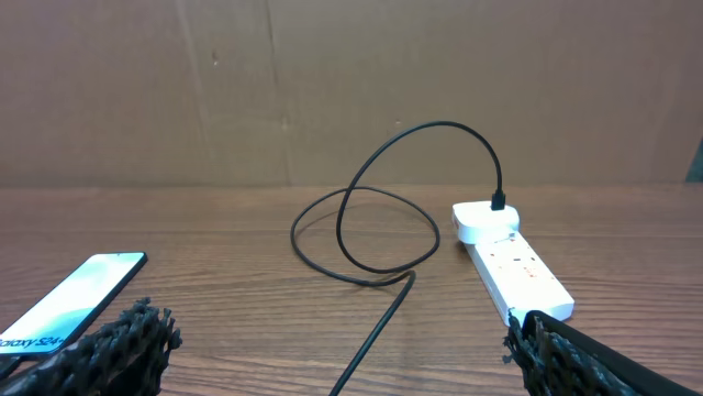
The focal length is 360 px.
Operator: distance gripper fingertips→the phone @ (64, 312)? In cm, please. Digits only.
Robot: 40.4
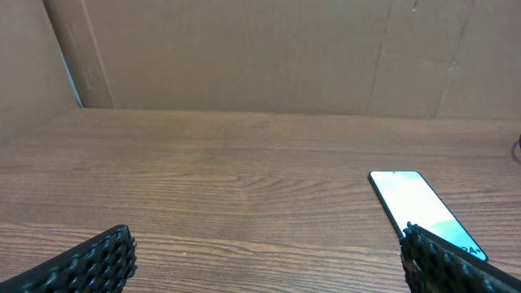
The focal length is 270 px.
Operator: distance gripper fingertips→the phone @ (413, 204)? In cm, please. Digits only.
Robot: 31.3
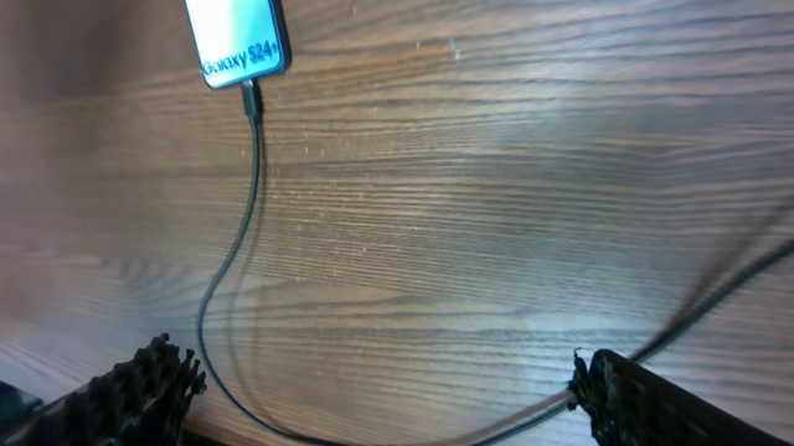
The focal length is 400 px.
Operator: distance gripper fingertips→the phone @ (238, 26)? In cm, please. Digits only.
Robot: 24.8
